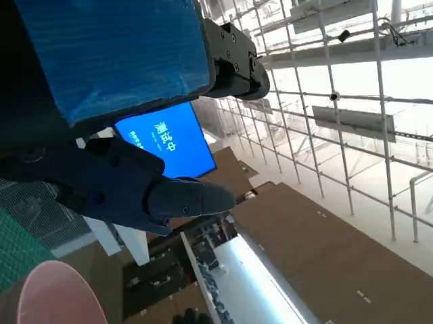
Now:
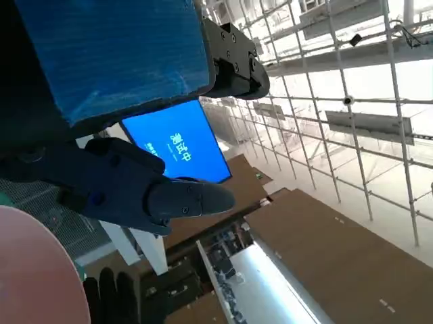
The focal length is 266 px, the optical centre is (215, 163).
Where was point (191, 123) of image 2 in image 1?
[177, 112]
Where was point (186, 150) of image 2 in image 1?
[171, 140]
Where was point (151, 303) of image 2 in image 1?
[134, 294]
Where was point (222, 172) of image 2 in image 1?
[208, 164]
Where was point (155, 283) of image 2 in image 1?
[137, 273]
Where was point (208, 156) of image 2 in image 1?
[193, 147]
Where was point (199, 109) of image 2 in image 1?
hidden
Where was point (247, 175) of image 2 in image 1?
[233, 168]
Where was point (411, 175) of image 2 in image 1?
[392, 172]
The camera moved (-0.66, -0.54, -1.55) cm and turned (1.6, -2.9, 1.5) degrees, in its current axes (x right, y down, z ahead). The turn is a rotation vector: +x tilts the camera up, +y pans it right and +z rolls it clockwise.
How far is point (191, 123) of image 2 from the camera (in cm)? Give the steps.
Same point in image 1: (177, 112)
Lens distortion: small
Without the rotation = (177, 112) rotated by (-1.6, 2.9, -1.5) degrees = (190, 121)
Shift in y = 121 - 123 = -2 px, too small to triangulate
Depth by eye ≈ 116.9 cm
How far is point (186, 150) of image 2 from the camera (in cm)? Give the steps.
Same point in image 1: (171, 140)
Lens distortion: small
Without the rotation = (171, 140) rotated by (-1.6, 2.9, -1.5) degrees = (184, 149)
Shift in x = 184 - 186 = -2 px, too small to triangulate
Depth by eye ≈ 118.8 cm
